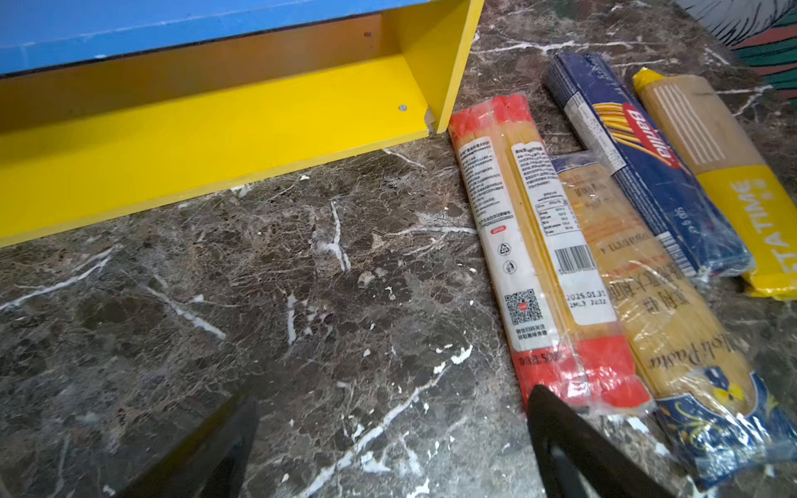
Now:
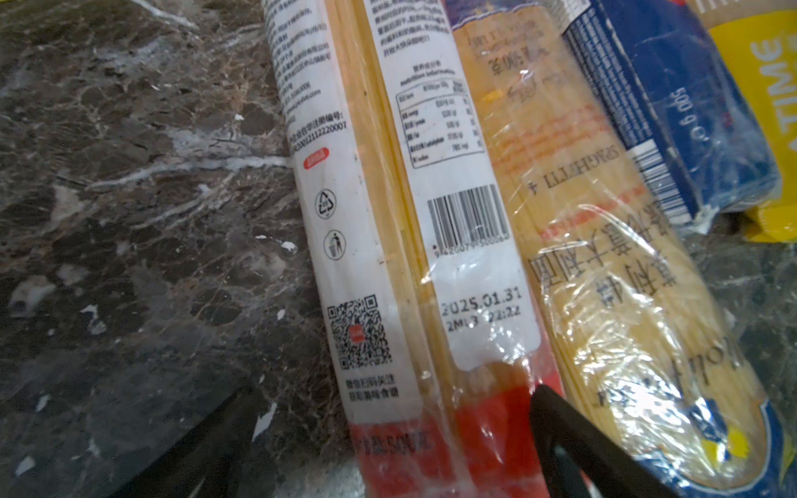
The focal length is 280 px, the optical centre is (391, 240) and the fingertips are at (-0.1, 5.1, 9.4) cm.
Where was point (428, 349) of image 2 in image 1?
[560, 314]
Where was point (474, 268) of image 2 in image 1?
[580, 280]
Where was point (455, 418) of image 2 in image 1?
[576, 346]
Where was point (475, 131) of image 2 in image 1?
[575, 221]
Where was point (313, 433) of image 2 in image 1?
[491, 364]
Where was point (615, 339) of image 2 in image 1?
[657, 330]
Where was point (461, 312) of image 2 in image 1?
[576, 299]
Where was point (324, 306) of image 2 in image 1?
[502, 295]
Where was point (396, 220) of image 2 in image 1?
[540, 257]
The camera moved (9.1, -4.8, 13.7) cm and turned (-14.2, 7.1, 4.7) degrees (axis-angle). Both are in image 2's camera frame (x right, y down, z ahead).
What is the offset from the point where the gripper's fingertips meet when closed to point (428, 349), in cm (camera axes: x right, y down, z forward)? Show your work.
In image 1: (560, 314)
Lens distortion: small
Without the rotation = (560, 314) rotated by (14.2, -7.1, -4.7) degrees = (514, 229)
Shift in y = 229 - 349 = -120 px
Pixels from centre = 229 - 240 = -11 px
Depth = (focal length * move down - pixels from centre * move ahead) / shift = (280 * (-4.8) - (-11) * 13.7) / (-120) = (-1344 - (-150.7)) / (-120) = -1193.3 / (-120) = 9.9 cm
Right of the camera ~ 1.3 cm
Down from the camera ~ 3.6 cm
Offset = (right, down, depth) - fingertips = (1.3, 3.6, 9.9) - (-0.1, 5.1, 9.4) = (1.4, -1.5, 0.5) cm
Between the fingers? maybe
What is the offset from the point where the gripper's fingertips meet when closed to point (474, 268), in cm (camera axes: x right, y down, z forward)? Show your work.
In image 1: (580, 280)
Lens distortion: small, but non-square pixels can throw off triangulation
Depth ~ 9.9 cm
Right of the camera = (x - centre x) * depth / focal length = (474 - 391) * 9.9 / 280 = 2.9 cm
Down from the camera = (y - centre y) * depth / focal length = (268 - 240) * 9.9 / 280 = 1.0 cm
Offset = (right, down, depth) - fingertips = (2.9, 1.0, 9.9) - (-0.1, 5.1, 9.4) = (3.0, -4.1, 0.5) cm
Between the fingers? no
